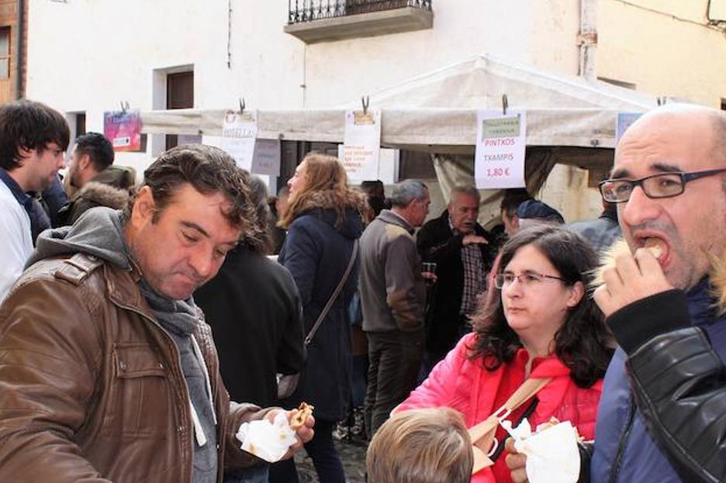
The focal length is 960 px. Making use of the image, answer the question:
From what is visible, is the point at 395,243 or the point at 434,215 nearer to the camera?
the point at 395,243

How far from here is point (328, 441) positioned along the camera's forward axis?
4.66 m

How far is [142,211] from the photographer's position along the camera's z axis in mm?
2008

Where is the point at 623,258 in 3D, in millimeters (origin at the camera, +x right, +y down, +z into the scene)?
(422, 28, 1594)

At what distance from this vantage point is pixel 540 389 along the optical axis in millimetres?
2655

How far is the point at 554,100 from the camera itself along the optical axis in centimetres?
698

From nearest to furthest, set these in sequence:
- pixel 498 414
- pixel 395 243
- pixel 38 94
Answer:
pixel 498 414
pixel 395 243
pixel 38 94

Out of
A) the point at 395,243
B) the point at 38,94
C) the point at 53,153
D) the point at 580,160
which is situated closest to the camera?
the point at 53,153

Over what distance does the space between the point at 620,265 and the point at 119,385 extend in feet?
3.13

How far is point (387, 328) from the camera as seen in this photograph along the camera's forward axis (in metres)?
6.16

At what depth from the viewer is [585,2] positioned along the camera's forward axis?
11.7 m

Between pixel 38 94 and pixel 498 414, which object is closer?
pixel 498 414

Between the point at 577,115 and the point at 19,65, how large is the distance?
12300mm

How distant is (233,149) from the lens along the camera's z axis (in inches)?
281

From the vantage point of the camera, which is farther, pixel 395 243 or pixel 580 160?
pixel 580 160

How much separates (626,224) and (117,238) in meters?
1.00

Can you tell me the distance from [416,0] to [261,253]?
8.37 metres

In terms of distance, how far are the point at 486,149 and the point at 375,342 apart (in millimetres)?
1425

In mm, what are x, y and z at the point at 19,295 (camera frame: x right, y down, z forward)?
(-657, 104, 1804)

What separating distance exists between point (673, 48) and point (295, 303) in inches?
416

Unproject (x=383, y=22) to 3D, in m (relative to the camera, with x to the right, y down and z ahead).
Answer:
(0.25, -2.68, 11.84)

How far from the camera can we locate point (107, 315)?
6.00 ft

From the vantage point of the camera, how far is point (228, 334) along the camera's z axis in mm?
3888
